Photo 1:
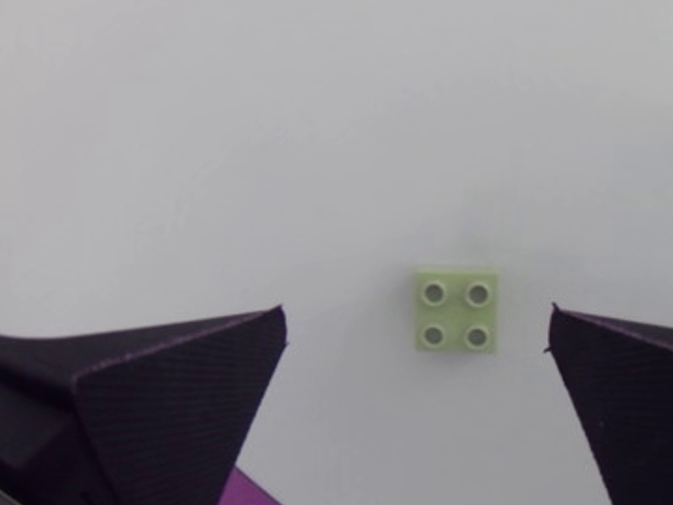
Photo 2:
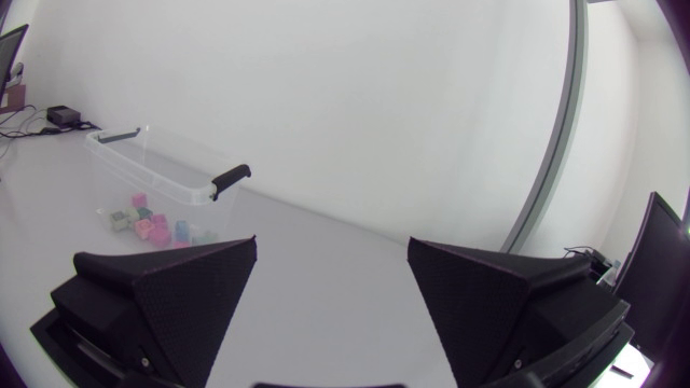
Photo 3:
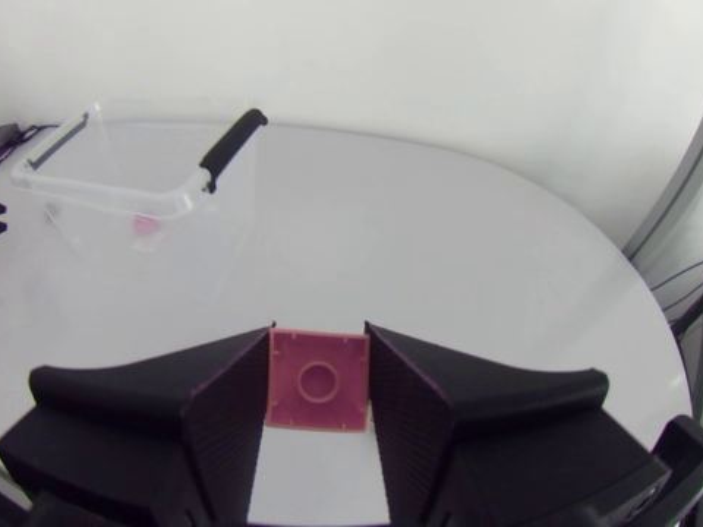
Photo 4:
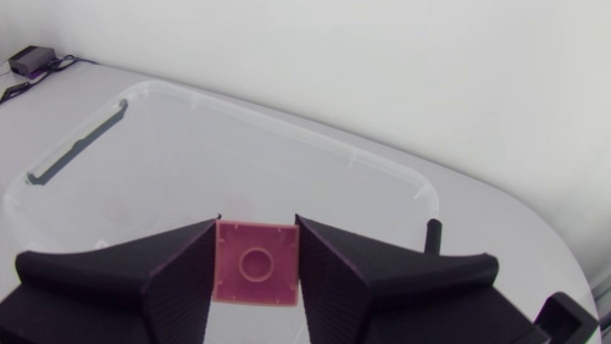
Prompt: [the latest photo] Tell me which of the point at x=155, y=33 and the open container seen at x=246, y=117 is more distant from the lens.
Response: the point at x=155, y=33

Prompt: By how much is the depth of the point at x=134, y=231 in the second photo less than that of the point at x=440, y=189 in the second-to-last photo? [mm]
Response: 233 mm

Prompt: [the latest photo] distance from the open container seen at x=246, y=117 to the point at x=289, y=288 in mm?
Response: 155 mm

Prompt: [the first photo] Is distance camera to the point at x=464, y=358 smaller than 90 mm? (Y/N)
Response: N

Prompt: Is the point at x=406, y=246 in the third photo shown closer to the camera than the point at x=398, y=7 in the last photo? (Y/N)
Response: N

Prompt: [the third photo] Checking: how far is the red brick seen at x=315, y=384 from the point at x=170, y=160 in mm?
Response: 410 mm

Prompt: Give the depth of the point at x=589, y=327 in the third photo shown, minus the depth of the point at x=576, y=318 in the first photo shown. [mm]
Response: 296 mm

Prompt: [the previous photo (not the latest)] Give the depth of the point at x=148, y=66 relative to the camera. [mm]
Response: 523 mm

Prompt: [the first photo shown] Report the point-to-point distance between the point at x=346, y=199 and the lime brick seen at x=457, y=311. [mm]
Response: 68 mm

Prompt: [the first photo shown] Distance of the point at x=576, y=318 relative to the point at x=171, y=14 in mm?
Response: 256 mm

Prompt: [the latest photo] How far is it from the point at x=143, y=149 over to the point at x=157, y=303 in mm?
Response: 256 mm

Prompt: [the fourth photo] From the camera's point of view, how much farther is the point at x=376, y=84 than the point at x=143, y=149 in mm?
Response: 190 mm

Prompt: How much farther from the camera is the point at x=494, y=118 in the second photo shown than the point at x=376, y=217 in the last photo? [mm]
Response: 430 mm

